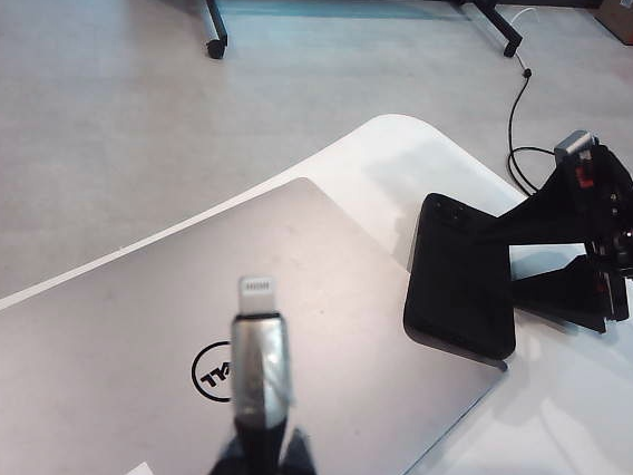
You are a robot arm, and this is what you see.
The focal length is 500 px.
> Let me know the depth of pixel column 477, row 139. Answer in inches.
70.6 in.
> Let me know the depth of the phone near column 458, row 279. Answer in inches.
15.4 in.
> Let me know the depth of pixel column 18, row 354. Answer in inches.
11.7 in.
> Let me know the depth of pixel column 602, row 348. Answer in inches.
15.9 in.
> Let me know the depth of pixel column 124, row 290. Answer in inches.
13.4 in.
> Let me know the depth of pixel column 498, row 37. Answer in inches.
93.1 in.
